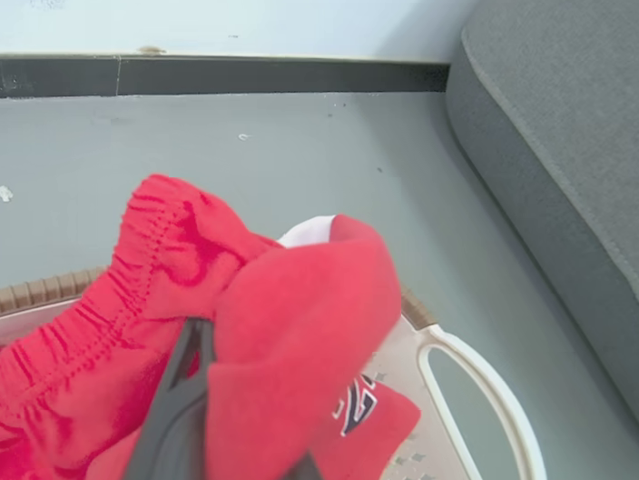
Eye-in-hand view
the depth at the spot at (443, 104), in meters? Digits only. 0.70
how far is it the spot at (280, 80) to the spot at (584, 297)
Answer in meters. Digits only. 0.39
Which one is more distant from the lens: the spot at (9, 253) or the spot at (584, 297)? spot at (584, 297)
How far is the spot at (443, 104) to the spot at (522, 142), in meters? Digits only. 0.23
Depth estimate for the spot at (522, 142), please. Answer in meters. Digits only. 0.48
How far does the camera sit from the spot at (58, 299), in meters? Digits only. 0.18
